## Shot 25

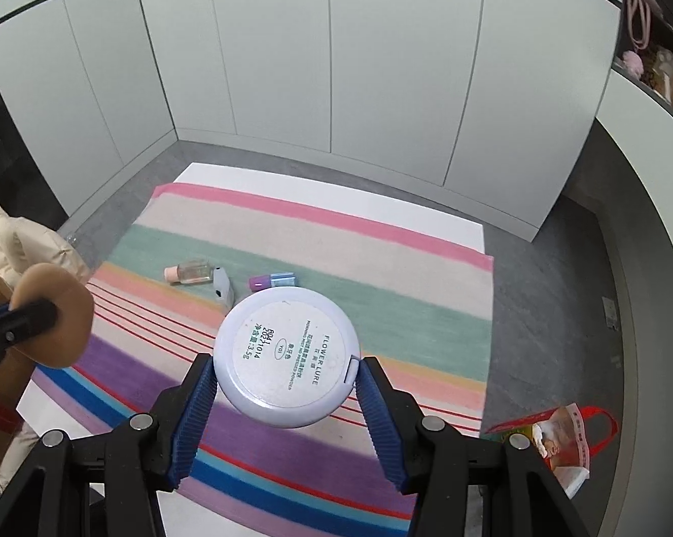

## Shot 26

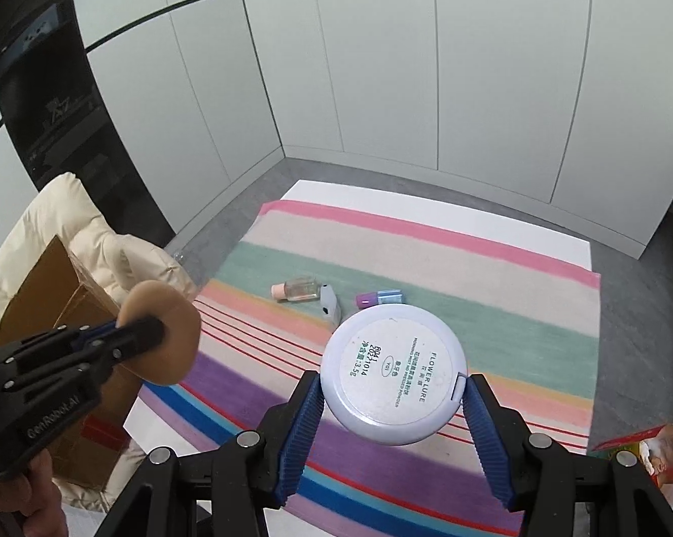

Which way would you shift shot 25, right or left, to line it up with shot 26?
right
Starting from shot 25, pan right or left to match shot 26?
left
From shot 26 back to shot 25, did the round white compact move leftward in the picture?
yes
